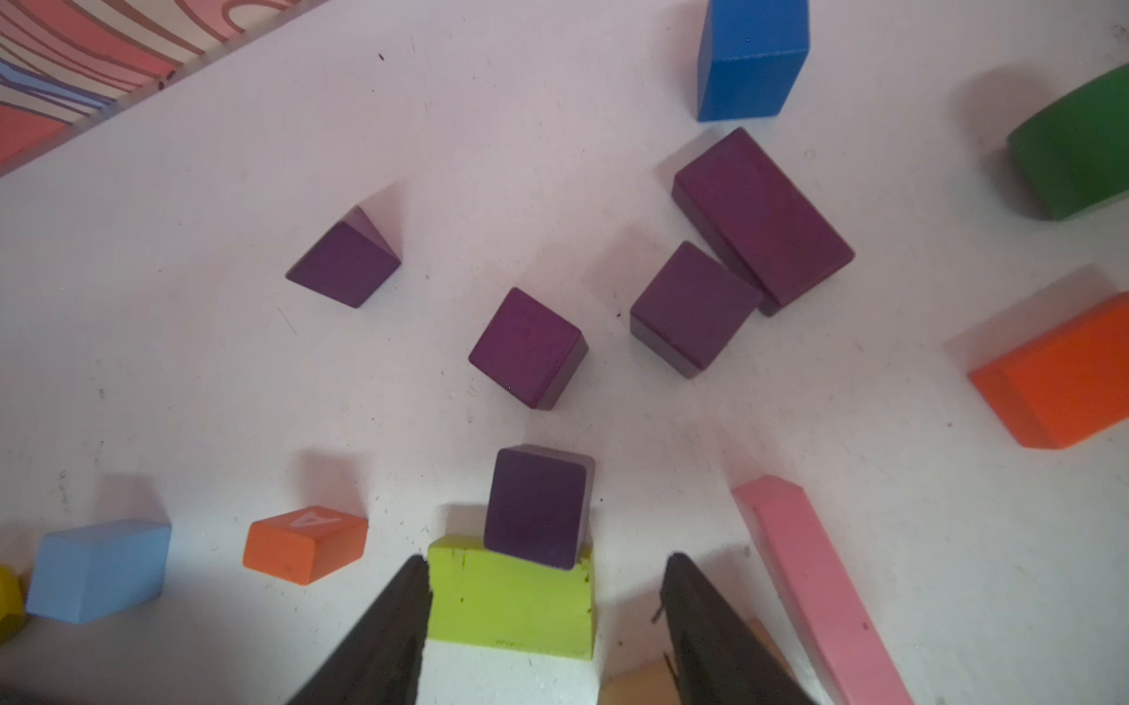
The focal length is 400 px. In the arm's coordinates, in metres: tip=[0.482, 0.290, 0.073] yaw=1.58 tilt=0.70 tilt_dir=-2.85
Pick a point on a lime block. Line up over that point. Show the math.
Lime block: at (507, 603)
Spot straight below the gripper: (569, 544)
Offset right in the picture ≈ -0.025 m
Offset up in the picture ≈ -0.024 m
Picture right, in the arm's axes = (cos(yaw), sin(yaw)) = (cos(1.58), sin(1.58)) = (-0.009, 1.000)
Picture up, in the arm's axes = (-sin(yaw), cos(yaw)) = (-1.000, -0.009)
Move = offset right × picture right + offset up × picture up = -0.025 × (-0.009, 1.000) + (-0.024) × (-1.000, -0.009) = (0.024, -0.025) m
Goal = tip + move = (0.482, 0.290) + (0.024, -0.025) = (0.506, 0.265) m
Length of the move = √(0.024² + (-0.025)²) = 0.035 m
Lined up before moving (within 0.02 m)? 0.035 ≥ 0.02, so no
